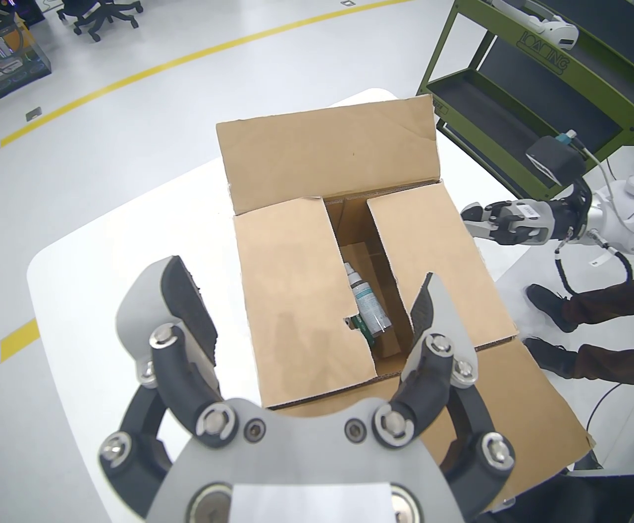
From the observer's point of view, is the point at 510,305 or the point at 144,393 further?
the point at 510,305

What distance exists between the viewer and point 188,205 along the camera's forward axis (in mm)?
493

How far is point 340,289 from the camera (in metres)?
0.267

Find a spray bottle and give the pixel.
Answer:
(364,302)

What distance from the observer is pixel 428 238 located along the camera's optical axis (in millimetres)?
300

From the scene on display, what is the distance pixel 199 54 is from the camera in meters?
1.746

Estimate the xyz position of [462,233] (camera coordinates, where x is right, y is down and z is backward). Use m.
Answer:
(0.201, -0.040, -0.302)

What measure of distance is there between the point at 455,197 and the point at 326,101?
4.759ft

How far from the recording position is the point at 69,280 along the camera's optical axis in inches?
16.74

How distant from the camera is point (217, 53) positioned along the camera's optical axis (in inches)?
69.28

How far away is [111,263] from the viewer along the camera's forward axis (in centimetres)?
44.0

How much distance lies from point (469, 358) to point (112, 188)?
65.87 inches

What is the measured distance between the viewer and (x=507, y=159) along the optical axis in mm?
813

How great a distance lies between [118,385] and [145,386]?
0.415m

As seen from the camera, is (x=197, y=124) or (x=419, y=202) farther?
(x=197, y=124)

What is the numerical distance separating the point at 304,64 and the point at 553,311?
2.229 metres

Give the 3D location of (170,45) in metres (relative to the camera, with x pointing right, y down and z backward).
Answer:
(-1.121, -1.786, -1.784)

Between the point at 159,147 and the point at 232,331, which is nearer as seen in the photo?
the point at 232,331
